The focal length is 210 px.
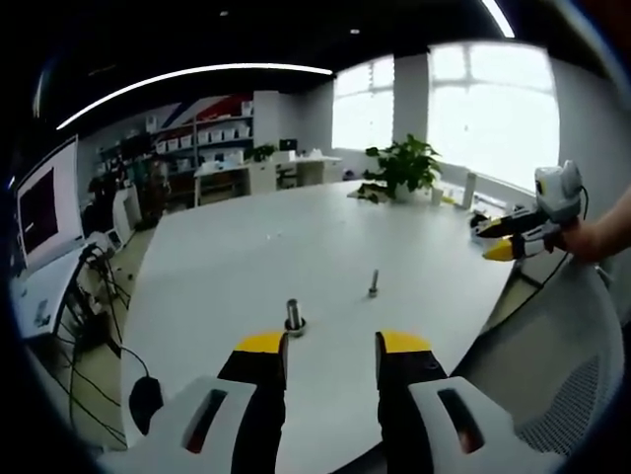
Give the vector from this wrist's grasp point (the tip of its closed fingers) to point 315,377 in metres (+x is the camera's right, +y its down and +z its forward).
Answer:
(-0.014, 0.145, 0.130)

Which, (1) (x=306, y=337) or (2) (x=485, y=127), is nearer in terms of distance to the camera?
(1) (x=306, y=337)

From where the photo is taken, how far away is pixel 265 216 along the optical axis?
0.83 meters

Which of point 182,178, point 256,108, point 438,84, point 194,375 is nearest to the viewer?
point 194,375

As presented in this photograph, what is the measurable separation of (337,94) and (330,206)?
4.27 metres

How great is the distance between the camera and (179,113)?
3.59 meters

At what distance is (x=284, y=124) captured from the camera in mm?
5057

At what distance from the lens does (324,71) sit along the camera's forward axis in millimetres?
3590

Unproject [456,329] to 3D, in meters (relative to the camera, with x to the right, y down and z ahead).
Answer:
(0.247, 0.168, 0.318)

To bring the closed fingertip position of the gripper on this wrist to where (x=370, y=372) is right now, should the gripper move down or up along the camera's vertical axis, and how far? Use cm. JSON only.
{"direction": "down", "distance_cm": 14.3}

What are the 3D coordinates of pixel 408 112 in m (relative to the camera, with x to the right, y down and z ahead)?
(1.208, -1.911, 2.510)

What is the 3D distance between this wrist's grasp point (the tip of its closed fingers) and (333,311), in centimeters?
26.7

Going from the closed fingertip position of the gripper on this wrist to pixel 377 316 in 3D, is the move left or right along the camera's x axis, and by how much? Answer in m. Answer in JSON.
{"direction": "right", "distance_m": 0.095}

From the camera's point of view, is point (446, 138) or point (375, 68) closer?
point (446, 138)

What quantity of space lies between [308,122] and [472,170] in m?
4.34

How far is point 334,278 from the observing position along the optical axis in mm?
471

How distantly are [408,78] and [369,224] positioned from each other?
3018 mm

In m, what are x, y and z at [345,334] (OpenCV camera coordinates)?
(0.031, 0.158, 0.330)

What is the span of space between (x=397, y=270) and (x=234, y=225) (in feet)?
1.96

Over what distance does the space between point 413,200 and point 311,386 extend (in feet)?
3.56

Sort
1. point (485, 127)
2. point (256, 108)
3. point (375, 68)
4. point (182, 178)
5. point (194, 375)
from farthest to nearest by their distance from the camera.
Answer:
point (256, 108), point (182, 178), point (375, 68), point (485, 127), point (194, 375)

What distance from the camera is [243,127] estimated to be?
4.41 metres

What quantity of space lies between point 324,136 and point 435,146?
2.89 metres

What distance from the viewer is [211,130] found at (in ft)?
13.49

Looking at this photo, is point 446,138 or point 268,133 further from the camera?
point 268,133

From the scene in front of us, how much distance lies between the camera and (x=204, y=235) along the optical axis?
664 mm

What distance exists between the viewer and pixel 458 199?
118.5 cm
